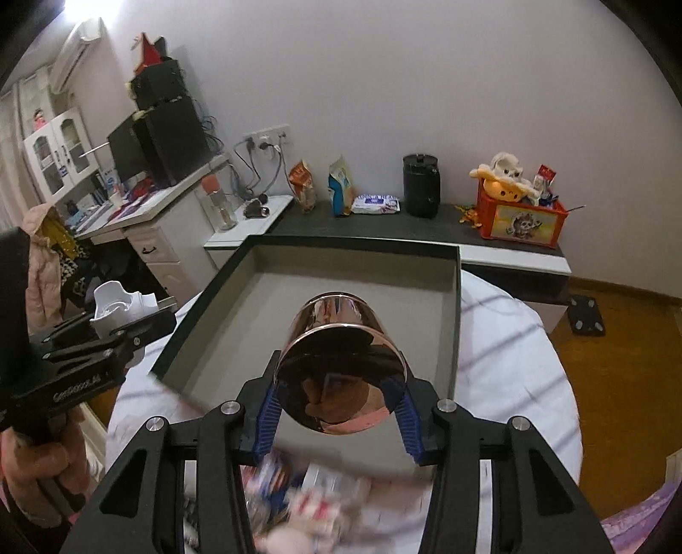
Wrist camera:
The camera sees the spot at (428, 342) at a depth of 25.1 centimeters.
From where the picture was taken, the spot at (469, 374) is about 21.8 centimeters away.
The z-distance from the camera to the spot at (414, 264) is 29.3 centimeters.
